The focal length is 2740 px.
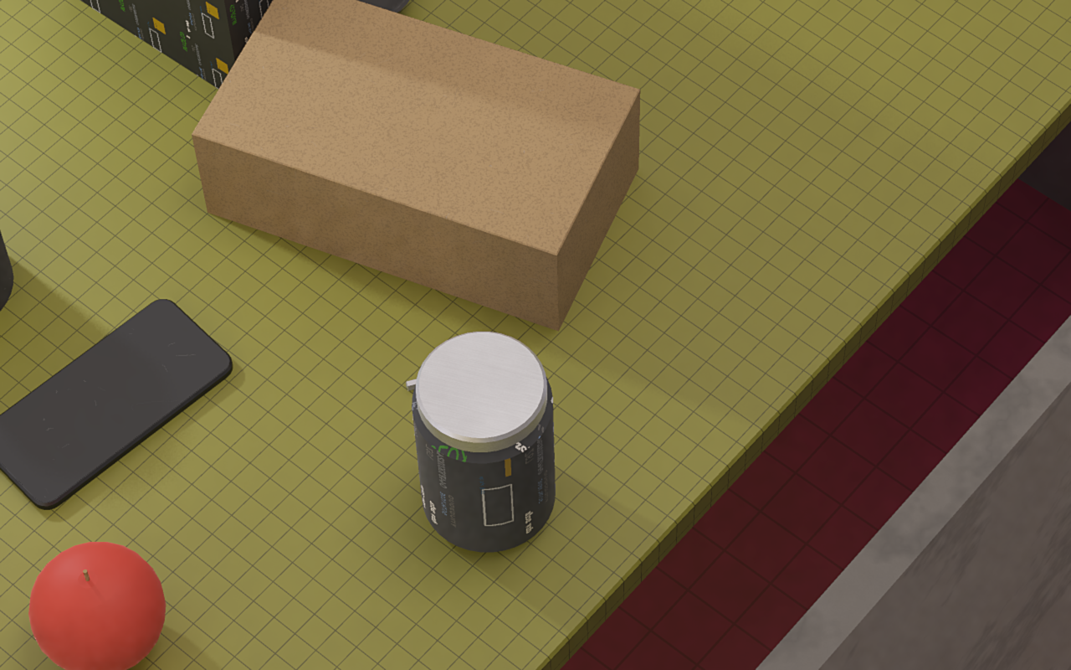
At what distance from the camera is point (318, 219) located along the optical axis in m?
1.798

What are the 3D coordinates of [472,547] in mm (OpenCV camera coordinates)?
(-39, 131, 1692)

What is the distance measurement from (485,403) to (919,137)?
1.418 feet

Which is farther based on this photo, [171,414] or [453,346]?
[171,414]

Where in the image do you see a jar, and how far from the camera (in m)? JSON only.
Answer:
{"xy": [484, 441], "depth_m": 1.591}

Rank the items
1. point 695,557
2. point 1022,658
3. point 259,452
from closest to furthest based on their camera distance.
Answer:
point 1022,658 < point 259,452 < point 695,557

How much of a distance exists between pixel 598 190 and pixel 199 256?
10.81 inches

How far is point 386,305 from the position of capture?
1.804 meters

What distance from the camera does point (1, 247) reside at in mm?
1783

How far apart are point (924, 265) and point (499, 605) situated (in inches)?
14.98

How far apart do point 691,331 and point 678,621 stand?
0.668 meters

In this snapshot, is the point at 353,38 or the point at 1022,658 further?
the point at 353,38

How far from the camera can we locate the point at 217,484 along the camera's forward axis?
1.732m

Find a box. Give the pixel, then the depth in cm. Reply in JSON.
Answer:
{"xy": [421, 153], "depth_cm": 176.3}

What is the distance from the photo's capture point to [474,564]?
1697 mm

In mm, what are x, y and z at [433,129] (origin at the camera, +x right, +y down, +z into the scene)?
(-66, -133, 1773)

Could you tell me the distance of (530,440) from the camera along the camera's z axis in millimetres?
1610

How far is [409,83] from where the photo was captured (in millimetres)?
1794

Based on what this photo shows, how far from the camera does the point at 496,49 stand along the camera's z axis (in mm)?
1808
